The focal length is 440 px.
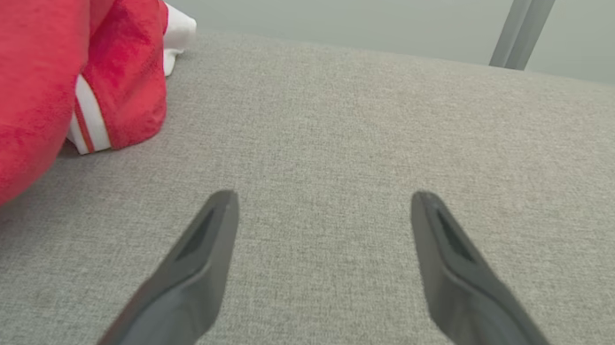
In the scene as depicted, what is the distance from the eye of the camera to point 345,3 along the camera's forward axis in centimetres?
71.9

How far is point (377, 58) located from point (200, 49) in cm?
16.7

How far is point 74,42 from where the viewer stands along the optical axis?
0.187 m

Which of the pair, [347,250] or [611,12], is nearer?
[347,250]

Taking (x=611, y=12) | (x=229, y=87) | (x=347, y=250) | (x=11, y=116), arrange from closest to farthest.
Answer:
(x=11, y=116) < (x=347, y=250) < (x=229, y=87) < (x=611, y=12)

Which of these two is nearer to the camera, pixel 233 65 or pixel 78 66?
pixel 78 66

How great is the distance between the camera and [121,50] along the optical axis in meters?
0.252

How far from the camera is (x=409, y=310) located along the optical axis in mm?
192

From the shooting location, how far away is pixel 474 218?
0.240 m

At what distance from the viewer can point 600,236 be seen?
238 mm

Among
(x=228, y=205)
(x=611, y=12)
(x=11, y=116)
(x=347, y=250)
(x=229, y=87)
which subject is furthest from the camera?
(x=611, y=12)

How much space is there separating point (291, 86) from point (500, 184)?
0.168 meters

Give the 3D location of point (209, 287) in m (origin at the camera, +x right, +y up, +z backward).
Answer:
(-0.019, -0.022, -0.083)

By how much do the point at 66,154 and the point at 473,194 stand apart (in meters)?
0.237

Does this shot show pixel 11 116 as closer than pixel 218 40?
Yes

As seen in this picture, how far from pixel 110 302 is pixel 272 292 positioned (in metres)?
0.069

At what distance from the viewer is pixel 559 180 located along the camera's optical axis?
27.4 centimetres

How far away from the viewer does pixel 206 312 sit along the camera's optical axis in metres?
0.084

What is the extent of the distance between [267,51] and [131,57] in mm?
167

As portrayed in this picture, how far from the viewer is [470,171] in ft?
0.893

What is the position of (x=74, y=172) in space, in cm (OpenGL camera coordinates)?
(-12.8, 0.0, -24.0)

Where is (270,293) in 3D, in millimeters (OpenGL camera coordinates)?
(-16, -54, -192)

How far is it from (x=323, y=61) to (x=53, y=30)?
0.244 m
